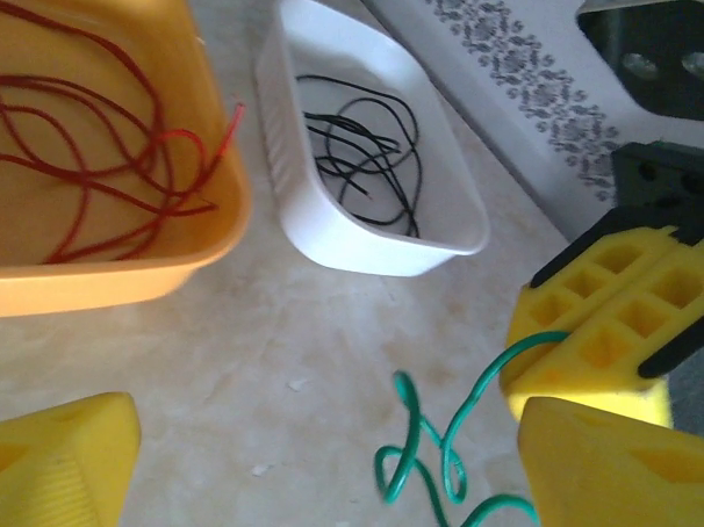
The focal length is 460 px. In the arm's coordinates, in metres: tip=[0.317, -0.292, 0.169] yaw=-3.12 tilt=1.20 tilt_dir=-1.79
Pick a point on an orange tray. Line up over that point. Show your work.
Orange tray: pixel (15, 210)
Going straight down, the gripper lands at: (139, 516)
Gap right in the image ≈ -0.097 m
Gap up in the image ≈ 0.127 m
Image right, in the arm's axes = (cos(yaw), sin(yaw)) = (cos(-3.12), sin(-3.12)) = (-1.000, -0.022)
Image up, in the arm's axes = (-sin(yaw), cos(yaw)) = (0.022, -1.000)
Move = gap right * image right + gap up * image up = -0.097 * (-1.000, -0.022) + 0.127 * (0.022, -1.000) = (0.100, -0.125) m
New position = tip + move = (0.317, -0.292) + (0.100, -0.125) = (0.417, -0.417) m
Length of the move = sqrt(0.100^2 + (-0.125)^2) = 0.160 m
Lined up to begin with (within 0.02 m)? 0.160 >= 0.02, so no
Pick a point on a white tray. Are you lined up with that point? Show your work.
White tray: pixel (313, 40)
Going straight down, the gripper lands at: (139, 516)
Gap right in the image ≈ 0.043 m
Gap up in the image ≈ 0.373 m
Image right, in the arm's axes = (cos(yaw), sin(yaw)) = (cos(-3.12), sin(-3.12)) = (-1.000, -0.022)
Image up, in the arm's axes = (-sin(yaw), cos(yaw)) = (0.022, -1.000)
Move = gap right * image right + gap up * image up = 0.043 * (-1.000, -0.022) + 0.373 * (0.022, -1.000) = (-0.035, -0.374) m
New position = tip + move = (0.317, -0.292) + (-0.035, -0.374) = (0.282, -0.666) m
Length of the move = sqrt((-0.035)^2 + (-0.374)^2) = 0.376 m
Lined up (within 0.02 m)? 0.376 >= 0.02, so no
